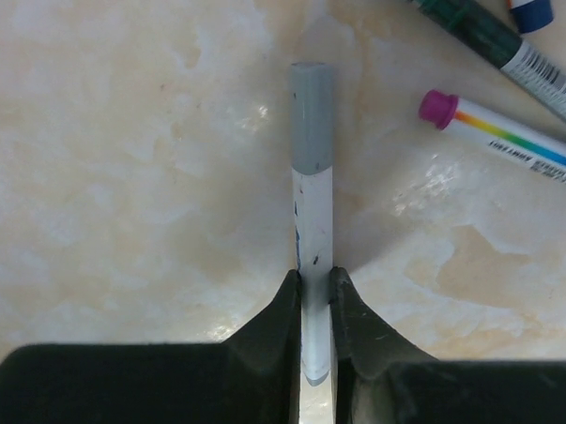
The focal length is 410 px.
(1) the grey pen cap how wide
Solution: About 12 millimeters, judging by the image.
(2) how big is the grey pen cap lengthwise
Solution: close to 31 millimeters
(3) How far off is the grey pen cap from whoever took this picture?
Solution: It's about 111 millimeters away.
